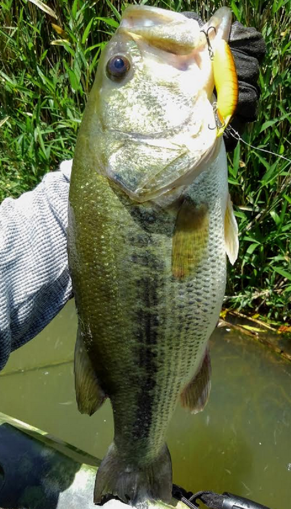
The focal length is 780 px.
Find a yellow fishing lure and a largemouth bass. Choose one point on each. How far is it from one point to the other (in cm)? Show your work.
Yellow fishing lure: at (224, 85), depth ≈ 57.7 cm
Largemouth bass: at (150, 241), depth ≈ 59.8 cm
Offset in the image plane ≈ 12.7 cm
Depth offset = 59.8 - 57.7 = 2.1 cm
Straight-line distance = sqrt(offset in the image plane^2 + depth offset^2) = sqrt(12.7^2 + 2.1^2) = 12.9 cm
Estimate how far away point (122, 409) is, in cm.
66.8
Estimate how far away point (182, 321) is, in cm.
62.0
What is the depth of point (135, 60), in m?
0.606
